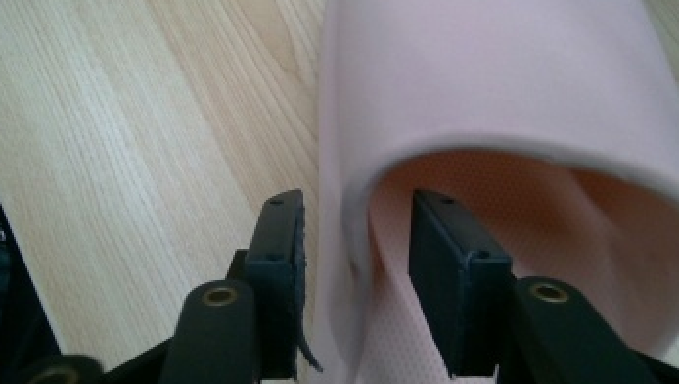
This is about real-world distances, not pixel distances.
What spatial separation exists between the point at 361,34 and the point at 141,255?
11.5 cm

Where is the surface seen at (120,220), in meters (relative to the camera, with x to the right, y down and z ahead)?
(-0.081, 0.010, 0.153)

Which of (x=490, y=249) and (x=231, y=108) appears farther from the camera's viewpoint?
(x=231, y=108)

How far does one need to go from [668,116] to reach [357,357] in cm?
9.5

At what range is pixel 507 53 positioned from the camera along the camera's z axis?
84mm

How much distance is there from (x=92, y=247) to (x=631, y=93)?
16.5cm

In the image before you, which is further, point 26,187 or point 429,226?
point 26,187

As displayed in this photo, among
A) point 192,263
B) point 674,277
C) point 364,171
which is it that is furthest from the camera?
point 192,263

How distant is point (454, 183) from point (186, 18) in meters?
0.123

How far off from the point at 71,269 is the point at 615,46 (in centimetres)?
17.1

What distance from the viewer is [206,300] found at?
0.218 feet

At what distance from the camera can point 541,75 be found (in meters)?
0.081

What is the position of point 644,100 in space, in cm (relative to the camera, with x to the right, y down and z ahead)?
(5.4, -1.6, 7.7)

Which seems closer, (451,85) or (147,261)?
(451,85)

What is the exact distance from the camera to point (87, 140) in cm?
15.9

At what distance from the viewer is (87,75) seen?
16.4 centimetres

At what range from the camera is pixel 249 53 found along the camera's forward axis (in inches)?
6.52

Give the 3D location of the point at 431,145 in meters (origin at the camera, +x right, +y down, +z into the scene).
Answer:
(0.014, -0.007, 0.066)

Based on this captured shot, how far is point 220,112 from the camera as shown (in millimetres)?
161

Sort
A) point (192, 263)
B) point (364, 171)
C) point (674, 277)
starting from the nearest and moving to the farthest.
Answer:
point (364, 171) < point (674, 277) < point (192, 263)

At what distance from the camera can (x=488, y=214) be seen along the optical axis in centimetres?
14.2

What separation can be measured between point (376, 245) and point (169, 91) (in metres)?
0.100

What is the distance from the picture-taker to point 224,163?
0.516 ft
